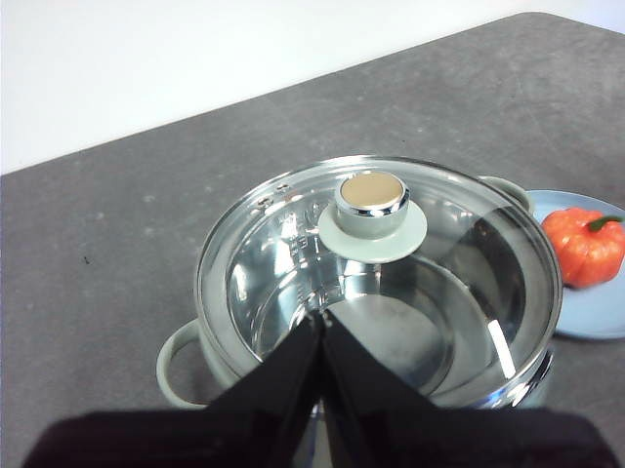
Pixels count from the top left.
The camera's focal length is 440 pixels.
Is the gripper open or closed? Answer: Closed, or nearly so
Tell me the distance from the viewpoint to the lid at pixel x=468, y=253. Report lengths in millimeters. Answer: 345 millimetres
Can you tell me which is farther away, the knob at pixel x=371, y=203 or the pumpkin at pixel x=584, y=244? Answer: the pumpkin
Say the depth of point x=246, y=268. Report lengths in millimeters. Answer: 343 millimetres
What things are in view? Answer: Pot with glass lid, plate, toy vegetable, table, gripper
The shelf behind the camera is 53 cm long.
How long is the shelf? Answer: The shelf is 53 cm long.
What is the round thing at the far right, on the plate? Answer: A red-orange pumpkin-like toy vegetable
